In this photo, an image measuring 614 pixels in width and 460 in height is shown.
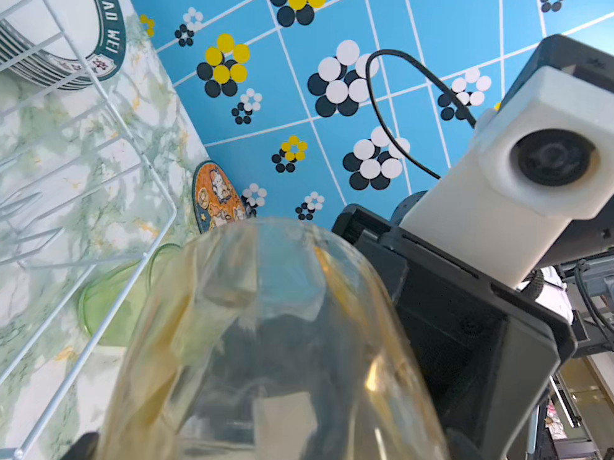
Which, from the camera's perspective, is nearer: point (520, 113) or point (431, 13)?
point (520, 113)

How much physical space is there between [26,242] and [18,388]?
109 millimetres

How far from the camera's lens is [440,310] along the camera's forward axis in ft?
0.550

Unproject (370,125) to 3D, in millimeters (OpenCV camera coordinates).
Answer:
(102, -165, 702)

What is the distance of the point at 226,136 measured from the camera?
2.381ft

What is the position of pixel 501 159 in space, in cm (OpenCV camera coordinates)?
(6.2, -2.2, 14.1)

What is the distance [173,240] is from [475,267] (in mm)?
433

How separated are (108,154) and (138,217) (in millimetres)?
75

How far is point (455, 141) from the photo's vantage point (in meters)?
0.705

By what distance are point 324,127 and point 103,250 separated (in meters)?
0.422

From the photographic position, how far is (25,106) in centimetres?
35.3

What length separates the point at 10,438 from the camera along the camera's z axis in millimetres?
286

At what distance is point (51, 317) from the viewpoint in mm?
330

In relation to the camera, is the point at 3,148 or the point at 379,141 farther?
the point at 379,141

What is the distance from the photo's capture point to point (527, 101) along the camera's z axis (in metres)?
0.128

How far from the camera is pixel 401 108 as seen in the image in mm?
683

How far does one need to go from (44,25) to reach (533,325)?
44.9 cm

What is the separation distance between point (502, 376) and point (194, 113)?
2.181 ft

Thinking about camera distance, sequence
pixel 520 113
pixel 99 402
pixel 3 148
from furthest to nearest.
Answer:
1. pixel 99 402
2. pixel 3 148
3. pixel 520 113

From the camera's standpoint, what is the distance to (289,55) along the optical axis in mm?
653

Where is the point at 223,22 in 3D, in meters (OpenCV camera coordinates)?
(-0.133, -0.306, 0.632)

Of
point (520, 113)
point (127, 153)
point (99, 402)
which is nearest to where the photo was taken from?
point (520, 113)

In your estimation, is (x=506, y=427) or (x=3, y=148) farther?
(x=3, y=148)
